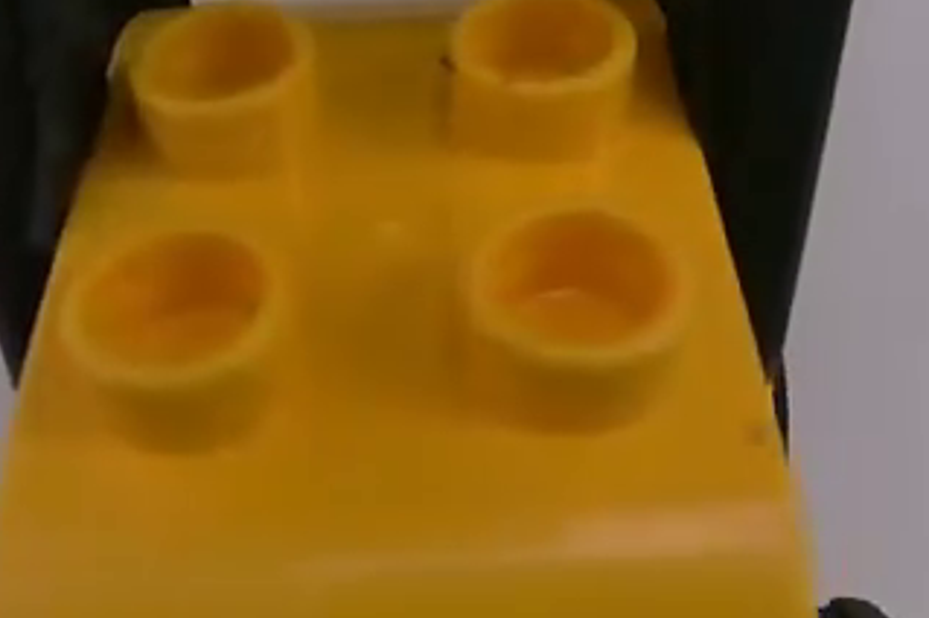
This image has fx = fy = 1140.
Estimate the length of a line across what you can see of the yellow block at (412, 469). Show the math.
True size ≈ 3.5 cm
Edges: (4, 469), (784, 469)
Size in pixels = 784 − 4 = 780 px
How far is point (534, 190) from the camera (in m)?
0.063
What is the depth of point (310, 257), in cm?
5.9
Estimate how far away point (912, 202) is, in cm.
13.9
